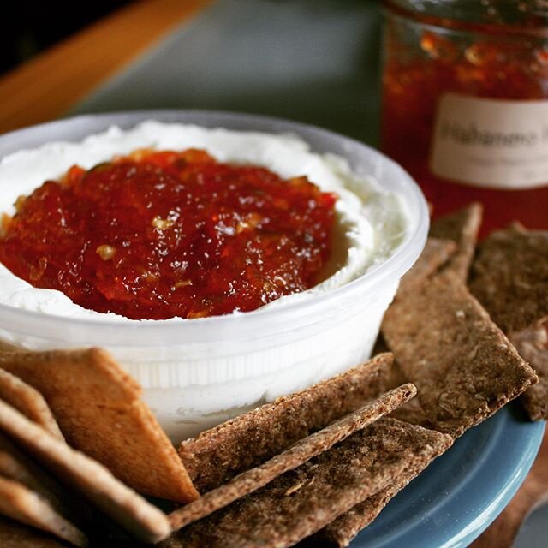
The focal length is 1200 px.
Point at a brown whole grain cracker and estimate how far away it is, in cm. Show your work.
Position in the image: (317, 490)
Edge pixels: (165, 546), (448, 436)
Span in pixels = sqrt((448 - 165)^2 + (546 - 436)^2) = 304 px
Actual span: about 5.5 cm
Distance = focal length * actual span / span in pixels = 1200 * 5.5 / 304 = 21.7 cm
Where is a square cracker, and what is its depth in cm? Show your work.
Position in the image: (289, 458)
Edge pixels: (171, 525), (414, 388)
Span in pixels = sqrt((414 - 171)^2 + (525 - 388)^2) = 279 px
Actual span: about 5.0 cm
Distance = focal length * actual span / span in pixels = 1200 * 5.0 / 279 = 21.5 cm
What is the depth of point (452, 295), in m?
0.28
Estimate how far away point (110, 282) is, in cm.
24.4
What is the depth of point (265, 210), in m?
0.27
